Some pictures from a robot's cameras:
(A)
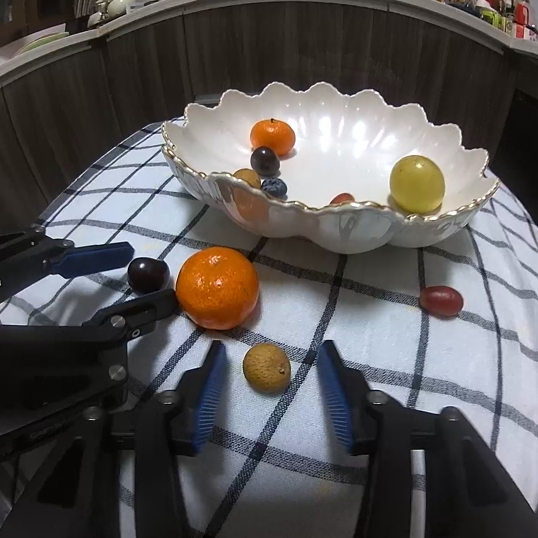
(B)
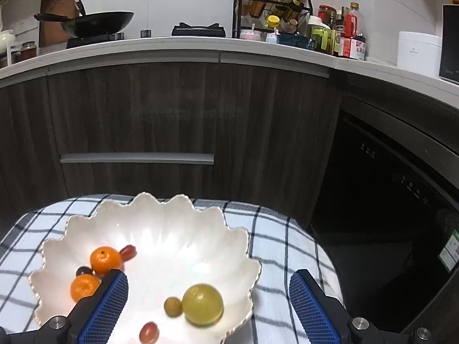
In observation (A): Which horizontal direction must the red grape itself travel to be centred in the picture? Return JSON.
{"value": "left"}
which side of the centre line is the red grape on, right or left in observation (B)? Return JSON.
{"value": "left"}
